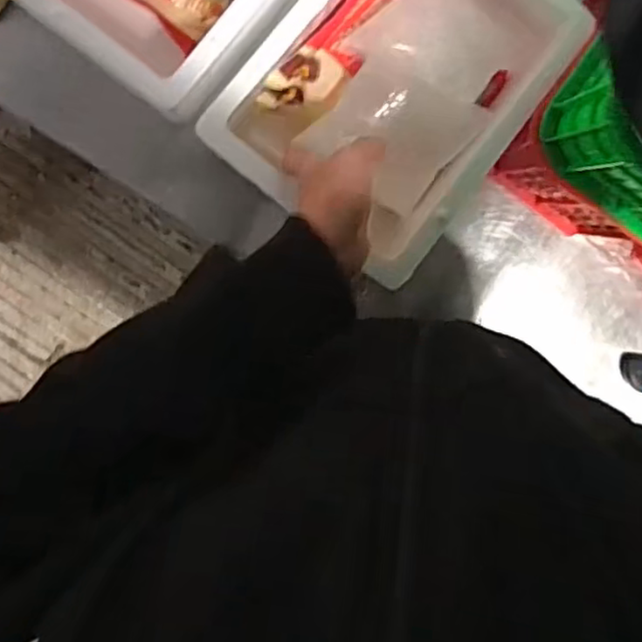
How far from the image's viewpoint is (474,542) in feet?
1.495

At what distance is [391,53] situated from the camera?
53.4 centimetres

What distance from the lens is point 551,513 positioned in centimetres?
44.1

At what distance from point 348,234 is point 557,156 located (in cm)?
21.8

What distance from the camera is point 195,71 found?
51.8 centimetres

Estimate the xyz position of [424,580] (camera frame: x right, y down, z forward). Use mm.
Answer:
(66, 150, 463)

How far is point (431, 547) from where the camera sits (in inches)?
18.31

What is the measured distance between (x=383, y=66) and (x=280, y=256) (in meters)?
0.202

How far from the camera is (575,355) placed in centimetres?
79.2

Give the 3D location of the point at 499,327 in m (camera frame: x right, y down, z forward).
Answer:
(0.219, -0.003, 0.826)

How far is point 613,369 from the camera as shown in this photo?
2.527ft

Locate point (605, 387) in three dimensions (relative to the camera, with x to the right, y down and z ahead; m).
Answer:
(0.322, 0.063, 0.774)

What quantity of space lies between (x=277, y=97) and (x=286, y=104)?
0.012 metres

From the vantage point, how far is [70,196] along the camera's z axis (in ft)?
4.808

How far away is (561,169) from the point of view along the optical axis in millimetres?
546
